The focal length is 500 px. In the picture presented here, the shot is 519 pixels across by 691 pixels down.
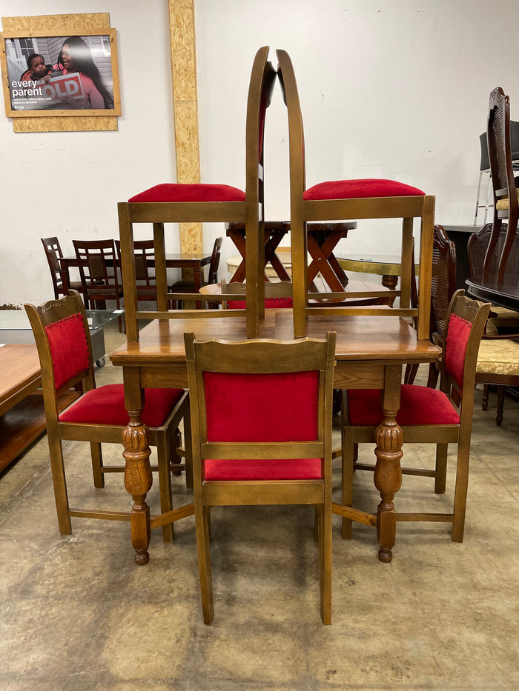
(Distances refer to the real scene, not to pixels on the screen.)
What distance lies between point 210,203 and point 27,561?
56.5 inches

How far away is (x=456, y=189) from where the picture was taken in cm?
585

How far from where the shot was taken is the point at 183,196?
165 cm

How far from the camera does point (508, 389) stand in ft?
11.5

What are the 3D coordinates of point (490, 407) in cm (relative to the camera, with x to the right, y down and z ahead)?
(152, 41, 331)

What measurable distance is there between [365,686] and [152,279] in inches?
192

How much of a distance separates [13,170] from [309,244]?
476cm

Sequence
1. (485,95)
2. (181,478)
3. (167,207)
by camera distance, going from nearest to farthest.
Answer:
(167,207)
(181,478)
(485,95)

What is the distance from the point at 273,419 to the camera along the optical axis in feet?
4.57

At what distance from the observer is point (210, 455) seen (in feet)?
4.61

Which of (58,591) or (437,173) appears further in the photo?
(437,173)

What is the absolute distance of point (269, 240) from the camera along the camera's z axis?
3479 millimetres

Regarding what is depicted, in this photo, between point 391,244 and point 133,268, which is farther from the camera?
point 391,244

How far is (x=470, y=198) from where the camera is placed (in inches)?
230

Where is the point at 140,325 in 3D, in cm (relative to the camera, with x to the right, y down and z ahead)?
(-144, -24, 607)

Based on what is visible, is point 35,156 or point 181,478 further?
point 35,156

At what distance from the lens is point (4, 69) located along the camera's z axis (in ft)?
19.3

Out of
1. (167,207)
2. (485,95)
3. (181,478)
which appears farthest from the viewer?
(485,95)

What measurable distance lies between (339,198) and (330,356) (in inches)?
23.3

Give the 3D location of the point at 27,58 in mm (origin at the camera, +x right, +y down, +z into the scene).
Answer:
(-2715, -3352, 5855)

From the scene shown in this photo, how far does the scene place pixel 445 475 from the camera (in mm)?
2303

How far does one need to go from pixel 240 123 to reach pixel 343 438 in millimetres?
4993

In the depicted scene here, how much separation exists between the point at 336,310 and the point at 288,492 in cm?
72
